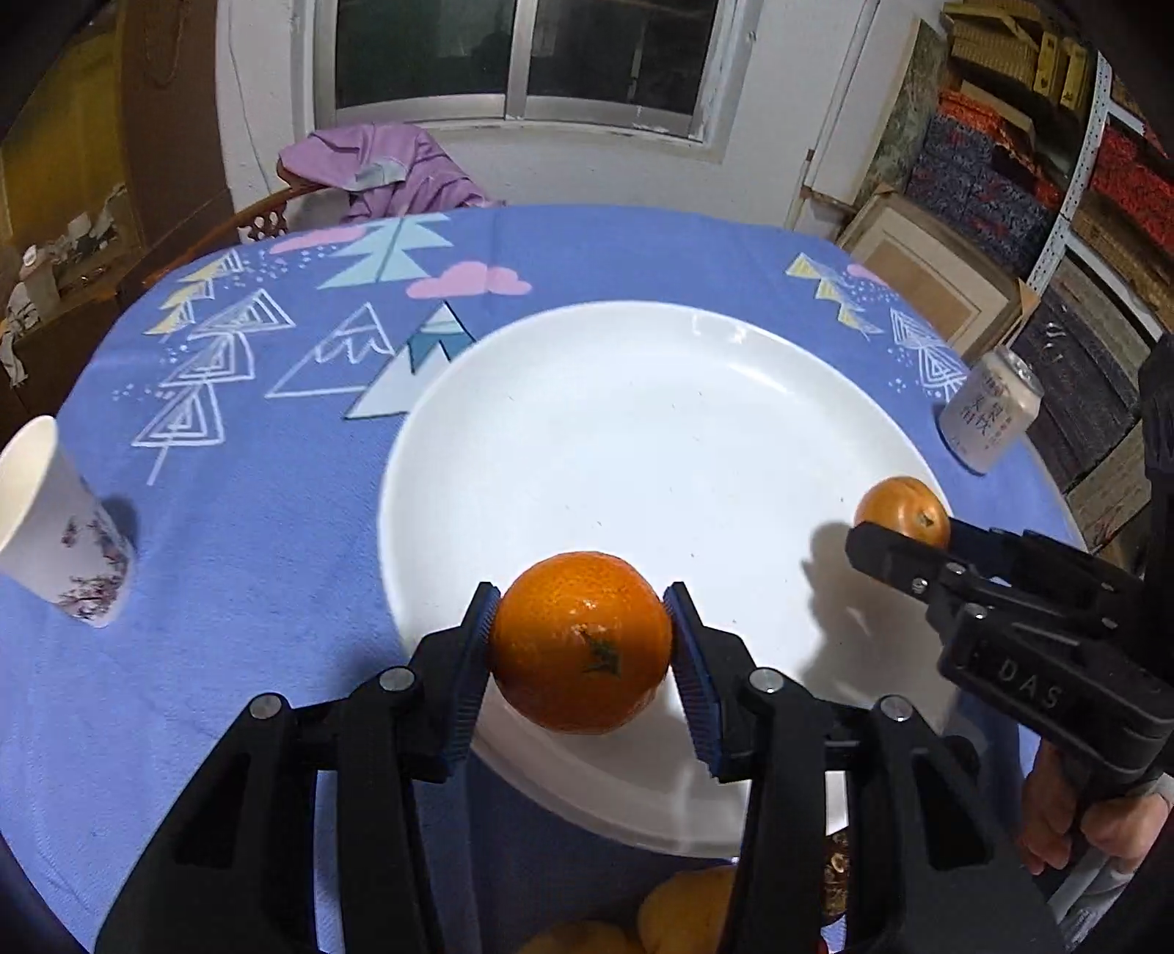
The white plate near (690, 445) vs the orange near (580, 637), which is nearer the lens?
the orange
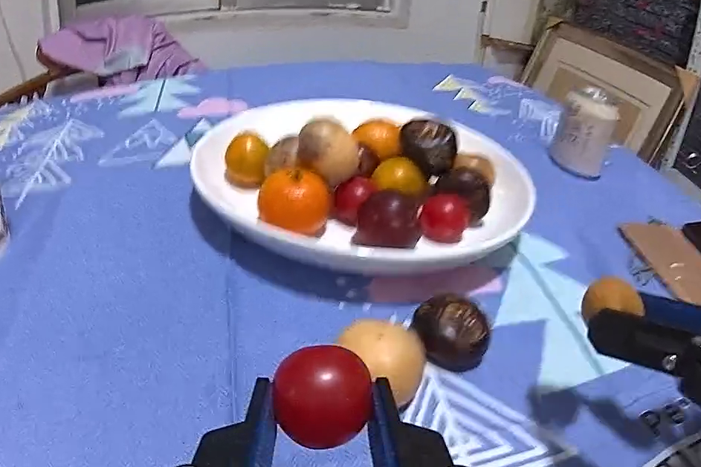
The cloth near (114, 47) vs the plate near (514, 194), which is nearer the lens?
the plate
